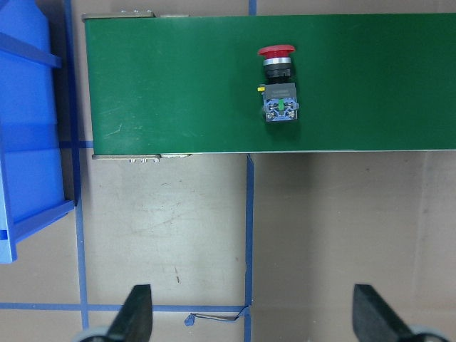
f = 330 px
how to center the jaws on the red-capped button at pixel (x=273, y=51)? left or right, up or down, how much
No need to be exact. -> Right by 3 centimetres; up by 17 centimetres
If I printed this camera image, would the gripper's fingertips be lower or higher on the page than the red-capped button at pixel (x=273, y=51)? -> Lower
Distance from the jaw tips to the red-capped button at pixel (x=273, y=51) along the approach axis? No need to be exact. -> 22 centimetres
